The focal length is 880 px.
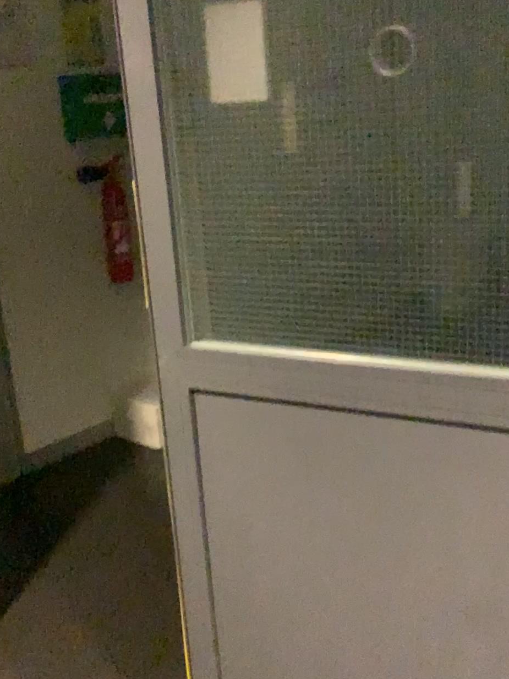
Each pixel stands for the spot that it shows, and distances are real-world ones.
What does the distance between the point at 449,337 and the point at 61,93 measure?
8.59ft

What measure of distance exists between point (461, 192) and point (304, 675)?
953 mm

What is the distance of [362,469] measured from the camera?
4.84 feet

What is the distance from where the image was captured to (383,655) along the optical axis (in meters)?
1.56

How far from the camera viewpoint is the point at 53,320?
12.0ft

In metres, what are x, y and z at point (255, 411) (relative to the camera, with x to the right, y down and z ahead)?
(0.00, 0.13, 1.54)

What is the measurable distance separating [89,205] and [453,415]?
8.77 feet

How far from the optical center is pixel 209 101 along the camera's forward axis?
56.3 inches

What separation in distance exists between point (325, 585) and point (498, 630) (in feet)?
1.01

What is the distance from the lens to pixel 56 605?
270cm

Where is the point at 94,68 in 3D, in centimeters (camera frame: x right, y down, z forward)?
(-66, -111, 363)

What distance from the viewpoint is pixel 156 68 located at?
1446 millimetres

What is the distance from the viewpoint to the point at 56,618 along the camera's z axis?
8.65ft

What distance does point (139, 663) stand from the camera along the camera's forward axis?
2.39m

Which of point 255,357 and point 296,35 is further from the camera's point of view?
point 255,357

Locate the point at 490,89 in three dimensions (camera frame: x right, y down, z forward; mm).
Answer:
(327, -347, 1221)

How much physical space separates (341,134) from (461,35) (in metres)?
0.22

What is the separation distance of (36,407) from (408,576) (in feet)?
8.01

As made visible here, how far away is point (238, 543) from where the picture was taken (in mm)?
1650

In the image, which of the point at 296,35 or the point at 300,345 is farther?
the point at 300,345
